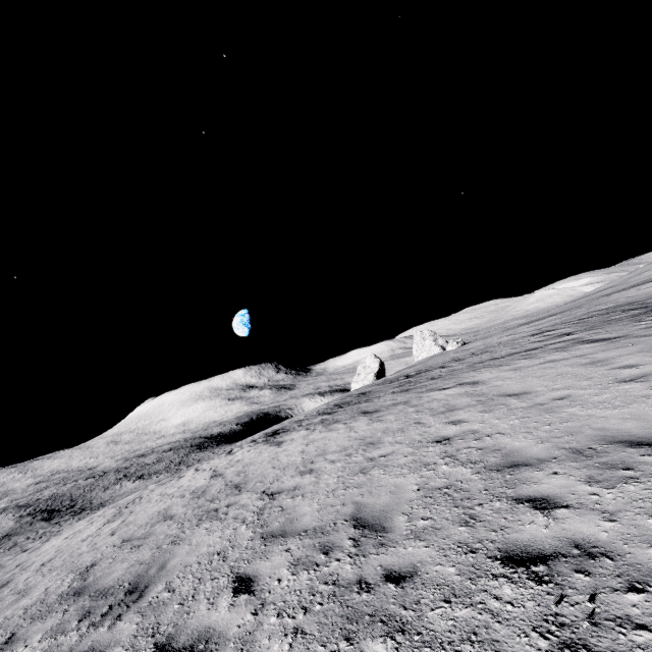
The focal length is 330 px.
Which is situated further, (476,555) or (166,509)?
(166,509)

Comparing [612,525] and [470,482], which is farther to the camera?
[470,482]

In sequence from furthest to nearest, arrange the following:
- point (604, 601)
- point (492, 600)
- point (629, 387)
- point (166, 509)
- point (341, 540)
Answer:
point (166, 509)
point (629, 387)
point (341, 540)
point (492, 600)
point (604, 601)

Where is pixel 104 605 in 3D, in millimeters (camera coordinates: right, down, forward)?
(-3627, 4577, 5336)

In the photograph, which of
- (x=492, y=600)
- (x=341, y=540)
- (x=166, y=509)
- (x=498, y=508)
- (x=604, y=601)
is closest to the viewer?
(x=604, y=601)

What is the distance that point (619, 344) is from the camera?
9805 mm

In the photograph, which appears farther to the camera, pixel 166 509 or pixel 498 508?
pixel 166 509

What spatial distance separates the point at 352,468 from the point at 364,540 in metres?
3.11

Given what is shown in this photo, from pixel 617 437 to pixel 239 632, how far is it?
5823 millimetres

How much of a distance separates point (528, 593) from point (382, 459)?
185 inches

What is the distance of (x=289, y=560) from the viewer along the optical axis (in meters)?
4.77

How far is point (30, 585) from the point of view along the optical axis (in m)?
7.77

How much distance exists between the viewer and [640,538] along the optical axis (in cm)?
309

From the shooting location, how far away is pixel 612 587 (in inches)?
107

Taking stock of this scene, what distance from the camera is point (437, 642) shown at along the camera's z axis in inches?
109

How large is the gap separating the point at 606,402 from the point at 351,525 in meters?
5.36

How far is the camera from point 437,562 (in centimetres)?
369

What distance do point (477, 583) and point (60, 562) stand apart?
11.0m

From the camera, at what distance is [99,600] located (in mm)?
5570

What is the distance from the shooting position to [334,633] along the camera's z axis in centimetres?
323

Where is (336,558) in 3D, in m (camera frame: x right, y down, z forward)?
(0.15, 3.16, 4.42)

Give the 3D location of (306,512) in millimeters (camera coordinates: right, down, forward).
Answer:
(-377, 3546, 6184)

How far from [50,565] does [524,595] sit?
11823 mm
